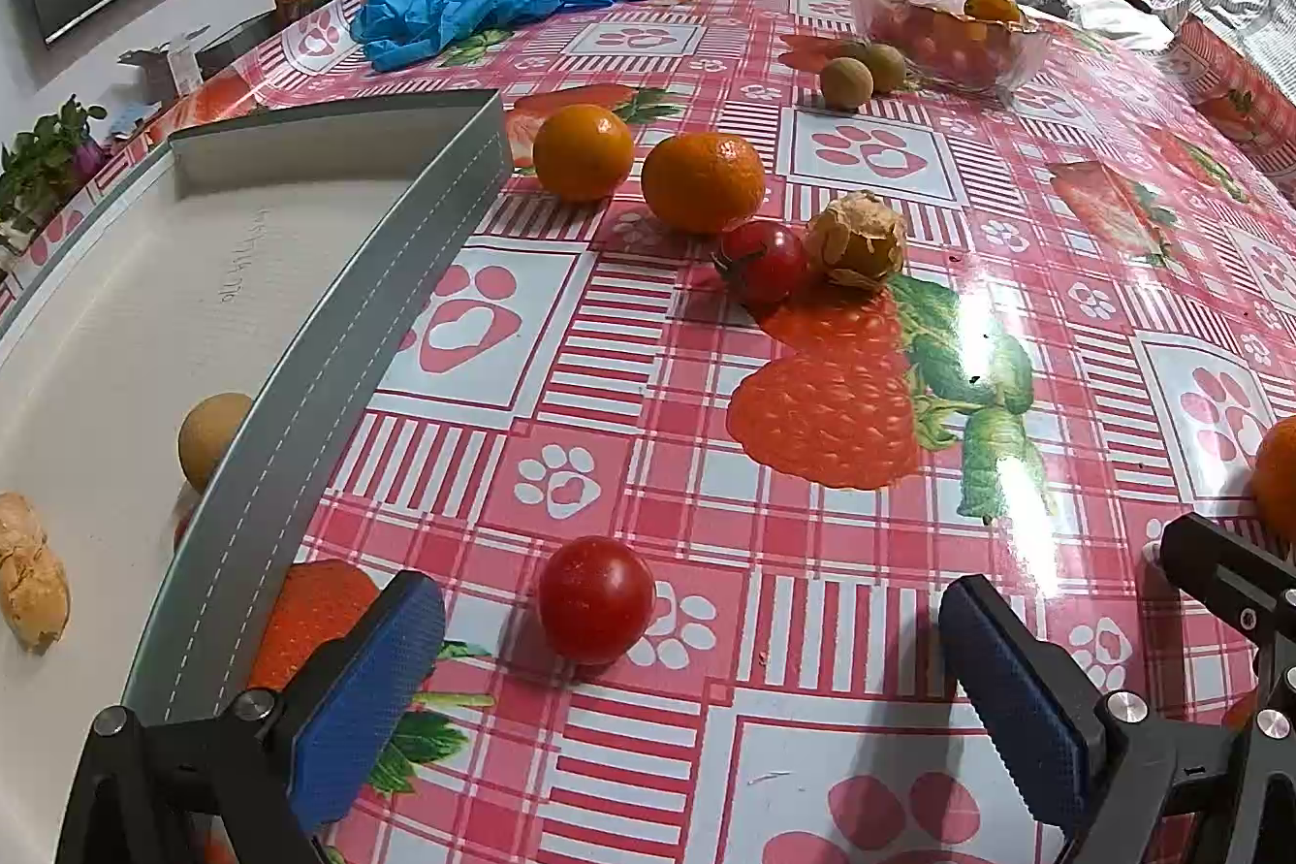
true width of the cherry tomato at <596, 586> (cm) = 2
estimated depth of the brown round fruit at <843, 79> (cm) = 23
Distance (the cherry tomato at <596, 586>, the brown round fruit at <843, 79>) (cm) = 24
